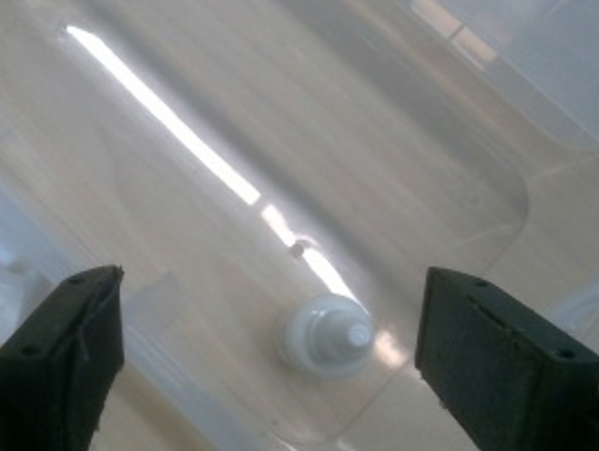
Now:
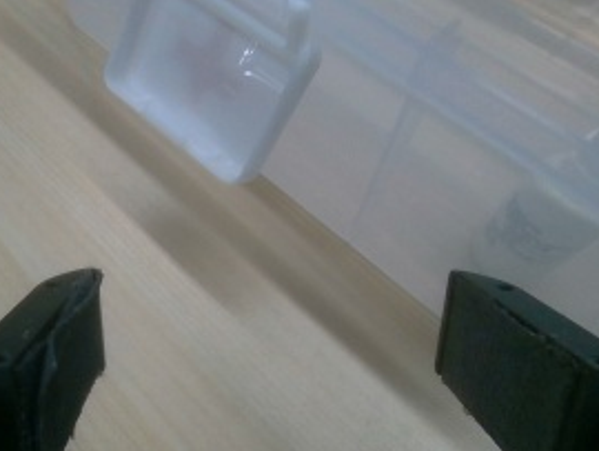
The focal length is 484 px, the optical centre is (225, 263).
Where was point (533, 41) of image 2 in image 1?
[383, 71]
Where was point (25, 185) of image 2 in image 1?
out of view
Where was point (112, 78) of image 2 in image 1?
out of view
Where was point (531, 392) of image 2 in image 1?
on the gripper
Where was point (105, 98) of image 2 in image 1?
out of view
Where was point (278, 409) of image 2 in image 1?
out of view
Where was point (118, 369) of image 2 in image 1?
out of view
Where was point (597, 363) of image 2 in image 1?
on the gripper
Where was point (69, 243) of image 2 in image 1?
out of view
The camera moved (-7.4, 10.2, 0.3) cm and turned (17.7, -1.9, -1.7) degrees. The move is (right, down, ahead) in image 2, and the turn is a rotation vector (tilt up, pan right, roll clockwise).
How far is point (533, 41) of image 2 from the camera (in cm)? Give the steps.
Match in image 1: (383, 71)
Lens distortion: small
With the camera's turn undone = (383, 71) rotated by (-17.7, 1.9, 1.7) degrees = (393, 233)
Disparity in y = 233 - 41 = 192 px
Pixels from centre = 233 - 263 = -30 px
Depth = (focal length * move down - pixels from centre * move ahead) / disparity = (484 * 10.2 - (-30) * 0.3) / 192 = (4936.8 - (-9)) / 192 = 4945.8 / 192 = 25.8 cm
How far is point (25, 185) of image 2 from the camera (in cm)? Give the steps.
Match in image 1: out of view, so can't triangulate
Estimated depth: about 21.6 cm
